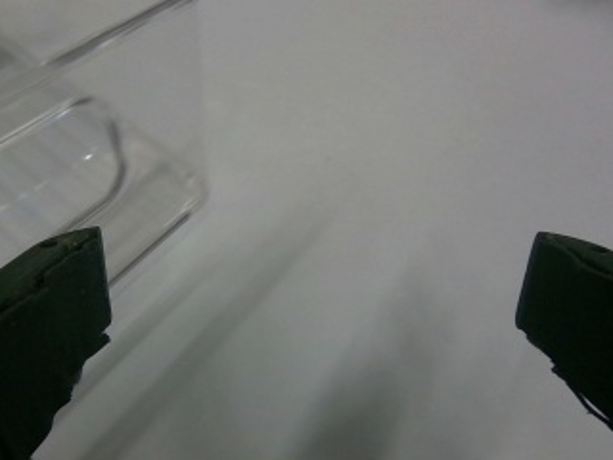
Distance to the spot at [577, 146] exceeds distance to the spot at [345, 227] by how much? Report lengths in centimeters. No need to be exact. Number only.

5

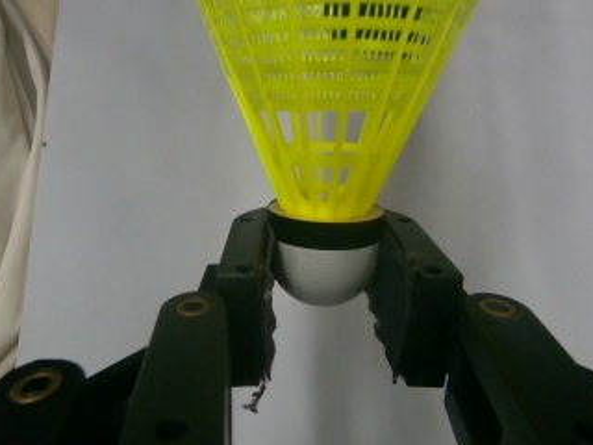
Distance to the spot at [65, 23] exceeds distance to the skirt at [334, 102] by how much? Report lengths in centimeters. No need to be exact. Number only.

14

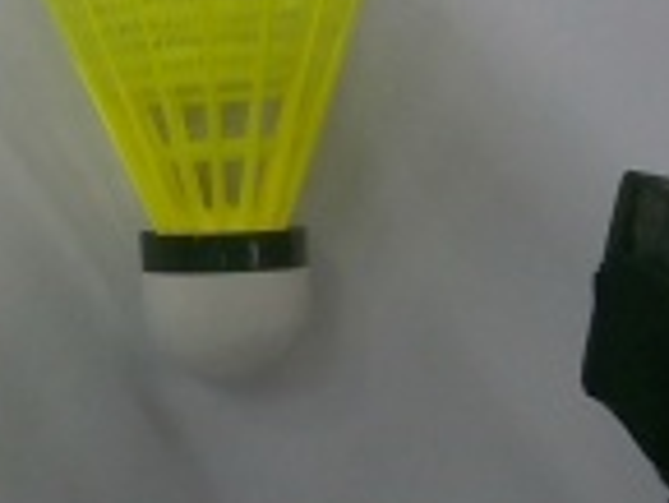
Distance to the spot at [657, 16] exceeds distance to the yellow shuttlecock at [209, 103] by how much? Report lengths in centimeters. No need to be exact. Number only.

6

